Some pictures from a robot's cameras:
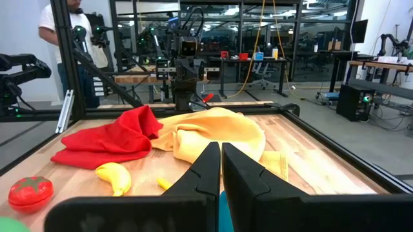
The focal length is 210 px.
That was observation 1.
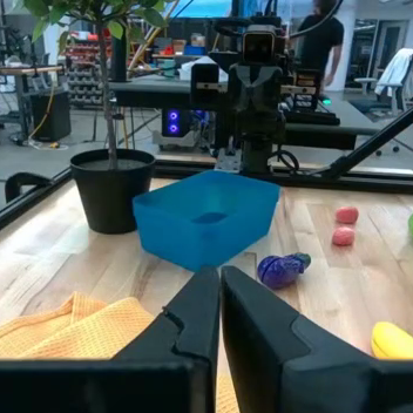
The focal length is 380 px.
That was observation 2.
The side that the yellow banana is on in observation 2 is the right.
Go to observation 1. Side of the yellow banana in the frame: left.
